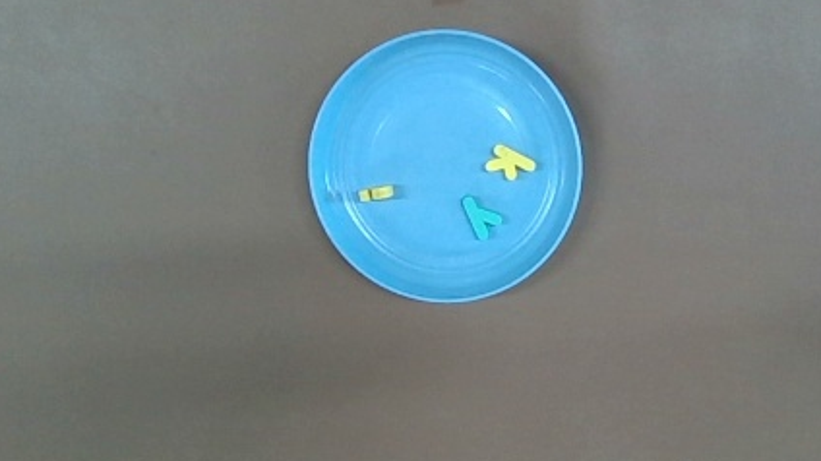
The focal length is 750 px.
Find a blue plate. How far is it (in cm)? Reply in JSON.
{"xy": [446, 167], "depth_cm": 55.9}
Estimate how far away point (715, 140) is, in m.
0.565
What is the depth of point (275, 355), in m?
0.581
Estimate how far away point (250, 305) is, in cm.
57.6
